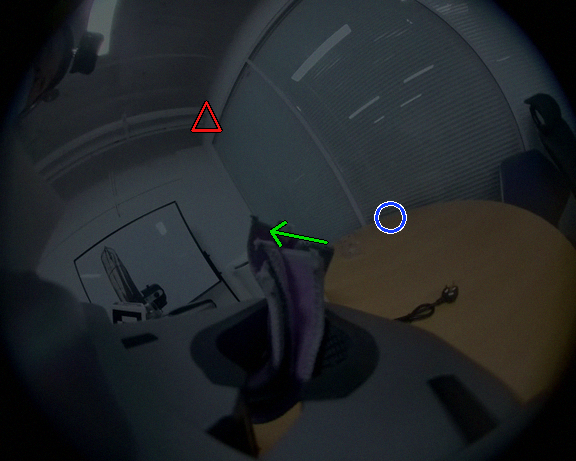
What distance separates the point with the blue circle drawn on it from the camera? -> 66.9 cm, roughly.
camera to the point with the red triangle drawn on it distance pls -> Close to 131.6 cm.
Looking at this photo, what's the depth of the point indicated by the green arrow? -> Its depth is about 9.5 cm.
